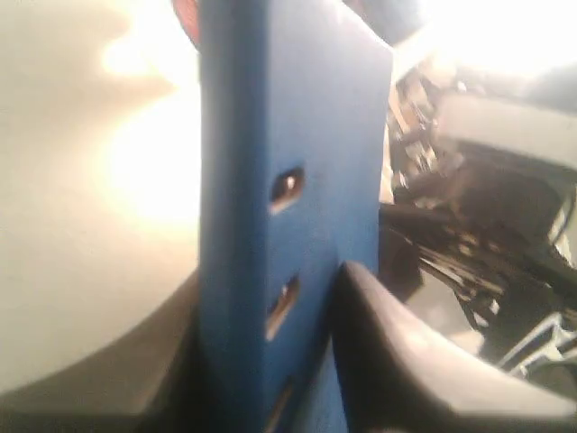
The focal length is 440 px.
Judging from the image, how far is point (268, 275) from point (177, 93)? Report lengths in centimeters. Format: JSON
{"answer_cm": 29.3}
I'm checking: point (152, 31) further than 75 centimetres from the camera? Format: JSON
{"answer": false}
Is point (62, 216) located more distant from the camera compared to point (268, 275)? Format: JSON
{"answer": true}
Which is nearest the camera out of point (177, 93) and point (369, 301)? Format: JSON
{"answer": "point (369, 301)"}
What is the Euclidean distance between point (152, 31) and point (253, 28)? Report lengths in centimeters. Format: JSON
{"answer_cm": 29.0}
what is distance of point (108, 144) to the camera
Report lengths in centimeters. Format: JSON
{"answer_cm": 24.4}
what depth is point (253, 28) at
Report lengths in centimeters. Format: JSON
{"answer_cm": 6.1}
